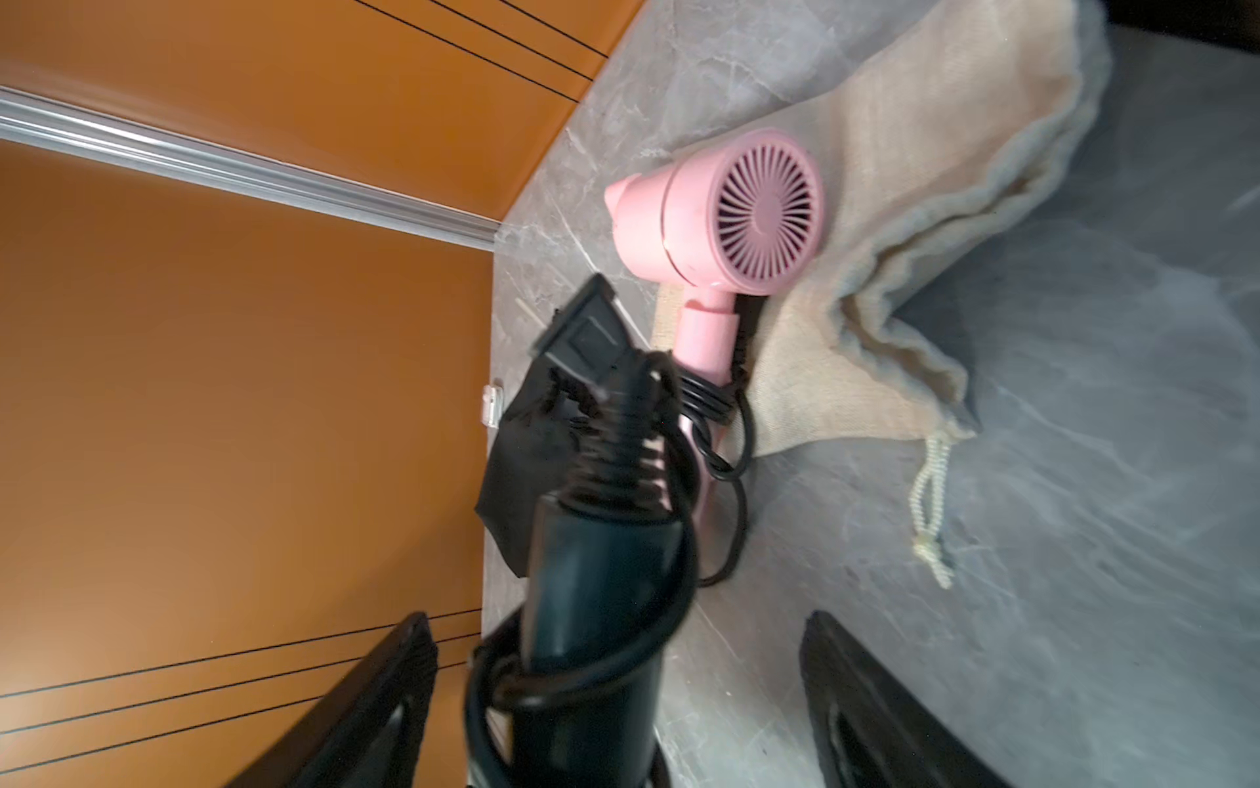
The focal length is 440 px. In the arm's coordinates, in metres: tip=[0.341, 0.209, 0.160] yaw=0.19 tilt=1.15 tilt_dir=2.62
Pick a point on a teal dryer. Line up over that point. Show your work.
Teal dryer: at (599, 690)
Where the gripper would land: (619, 636)
Offset right in the picture ≈ 0.006 m (as if seen from straight overhead; perspective puts the point's pixel left of the landing spot)
Offset up in the picture ≈ -0.006 m
Picture right, in the arm's axes = (cos(yaw), sin(yaw)) = (cos(0.19), sin(0.19)) = (0.982, 0.189)
Picture up, in the arm's axes = (-sin(yaw), cos(yaw)) = (-0.189, 0.982)
Move = offset right · picture right + offset up · picture up = 0.006 · (0.982, 0.189) + (-0.006) · (-0.189, 0.982) = (0.007, -0.005) m
Goal = tip + move = (0.341, 0.209) + (0.007, -0.005) = (0.348, 0.204) m
Distance to move = √(0.007² + (-0.005)²) = 0.009 m
Lined up to begin with (within 0.02 m)? 0.009 < 0.02, so yes
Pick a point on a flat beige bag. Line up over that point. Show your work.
Flat beige bag: at (888, 272)
Where the gripper would land: (619, 636)
Offset right in the picture ≈ 0.019 m
Offset up in the picture ≈ 0.091 m
Picture right, in the arm's axes = (cos(yaw), sin(yaw)) = (cos(0.19), sin(0.19)) = (0.982, 0.189)
Picture up, in the arm's axes = (-sin(yaw), cos(yaw)) = (-0.189, 0.982)
Move = offset right · picture right + offset up · picture up = 0.019 · (0.982, 0.189) + 0.091 · (-0.189, 0.982) = (0.001, 0.093) m
Goal = tip + move = (0.341, 0.209) + (0.001, 0.093) = (0.342, 0.302) m
Distance to move = √(0.001² + 0.093²) = 0.093 m
Lined up to begin with (within 0.02 m)? 0.093 ≥ 0.02, so no
